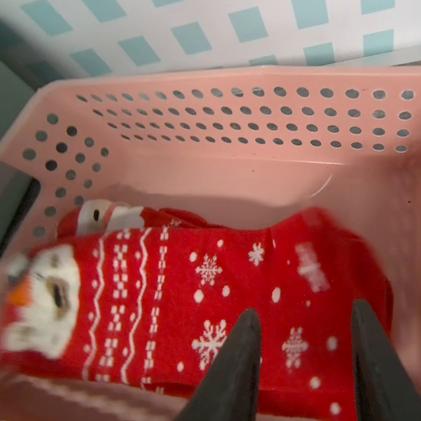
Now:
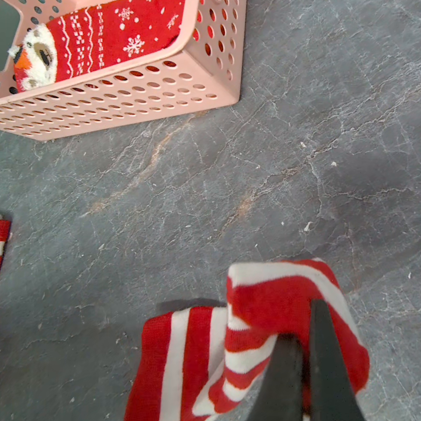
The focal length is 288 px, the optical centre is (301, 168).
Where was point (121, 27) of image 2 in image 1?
[198, 297]
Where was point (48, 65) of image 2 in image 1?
[60, 313]
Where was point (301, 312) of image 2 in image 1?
moved
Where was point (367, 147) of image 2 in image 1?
out of view
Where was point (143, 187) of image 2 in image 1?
out of view
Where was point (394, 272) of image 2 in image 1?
out of view
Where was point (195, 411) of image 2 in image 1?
out of view
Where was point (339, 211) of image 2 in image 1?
out of view
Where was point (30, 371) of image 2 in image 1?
out of view
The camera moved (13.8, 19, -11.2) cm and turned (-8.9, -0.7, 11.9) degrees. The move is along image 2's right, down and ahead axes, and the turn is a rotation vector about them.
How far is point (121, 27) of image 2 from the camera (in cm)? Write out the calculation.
In image 1: (198, 297)
Lens distortion: small, but non-square pixels can throw off triangulation
Depth by eye ≈ 29.6 cm
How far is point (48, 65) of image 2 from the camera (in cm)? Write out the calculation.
In image 1: (60, 313)
Lens distortion: small, but non-square pixels can throw off triangulation
Depth by eye ≈ 31.3 cm
